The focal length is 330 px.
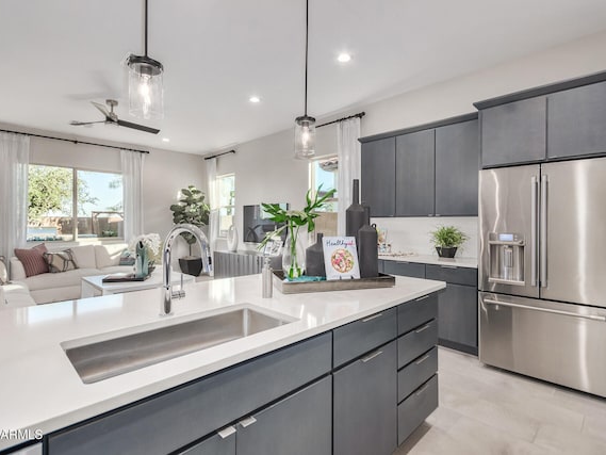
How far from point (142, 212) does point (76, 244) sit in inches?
49.7

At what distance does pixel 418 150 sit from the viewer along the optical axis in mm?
3582

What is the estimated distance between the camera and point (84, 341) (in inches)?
41.8

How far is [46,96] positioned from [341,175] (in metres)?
3.94

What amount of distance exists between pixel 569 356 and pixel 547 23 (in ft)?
8.51

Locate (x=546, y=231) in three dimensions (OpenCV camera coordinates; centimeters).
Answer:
(187, 3, 248)

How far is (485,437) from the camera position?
192 cm

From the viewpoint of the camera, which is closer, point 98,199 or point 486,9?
point 486,9

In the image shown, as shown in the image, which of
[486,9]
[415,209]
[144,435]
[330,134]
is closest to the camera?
[144,435]

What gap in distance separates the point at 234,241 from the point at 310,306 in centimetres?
515

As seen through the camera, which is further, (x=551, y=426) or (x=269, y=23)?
(x=269, y=23)

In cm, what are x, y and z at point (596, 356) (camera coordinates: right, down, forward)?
(208, 91, 228)

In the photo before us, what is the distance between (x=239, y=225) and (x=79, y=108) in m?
3.30

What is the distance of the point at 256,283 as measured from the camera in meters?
1.97

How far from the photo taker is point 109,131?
581 cm

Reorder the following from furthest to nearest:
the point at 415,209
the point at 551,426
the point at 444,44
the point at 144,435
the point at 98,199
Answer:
the point at 98,199
the point at 415,209
the point at 444,44
the point at 551,426
the point at 144,435

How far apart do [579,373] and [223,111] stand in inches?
192

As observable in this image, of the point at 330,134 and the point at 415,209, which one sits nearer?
the point at 415,209

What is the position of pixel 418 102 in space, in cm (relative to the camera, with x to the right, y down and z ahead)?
(139, -151, 394)

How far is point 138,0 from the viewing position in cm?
239

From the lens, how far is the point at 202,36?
2855 millimetres

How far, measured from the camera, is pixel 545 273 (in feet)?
8.14

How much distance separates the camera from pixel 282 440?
3.59 feet
